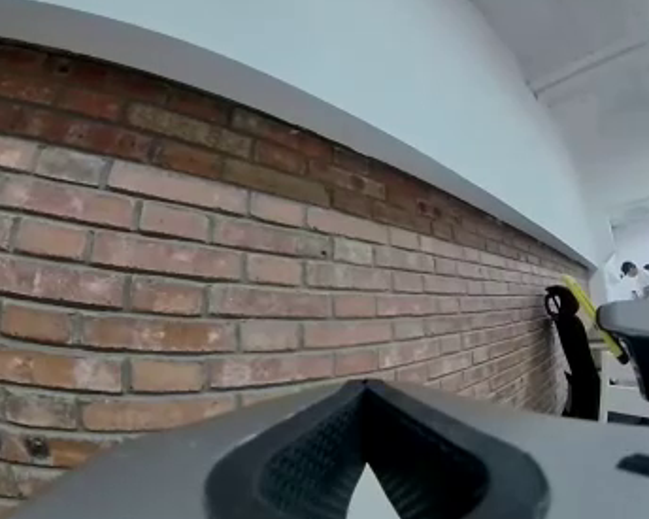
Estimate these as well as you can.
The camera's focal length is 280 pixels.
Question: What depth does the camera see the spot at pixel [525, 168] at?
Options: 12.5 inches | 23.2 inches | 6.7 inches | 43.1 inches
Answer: 43.1 inches

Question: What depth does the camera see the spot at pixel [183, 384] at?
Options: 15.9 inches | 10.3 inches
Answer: 15.9 inches

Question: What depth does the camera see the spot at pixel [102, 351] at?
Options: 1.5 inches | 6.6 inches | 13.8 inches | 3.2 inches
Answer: 13.8 inches

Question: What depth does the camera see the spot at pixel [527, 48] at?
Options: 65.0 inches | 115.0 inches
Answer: 65.0 inches

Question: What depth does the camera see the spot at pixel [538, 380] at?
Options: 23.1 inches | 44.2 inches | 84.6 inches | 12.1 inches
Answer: 44.2 inches

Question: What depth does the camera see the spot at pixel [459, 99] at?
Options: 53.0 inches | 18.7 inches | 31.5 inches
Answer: 31.5 inches

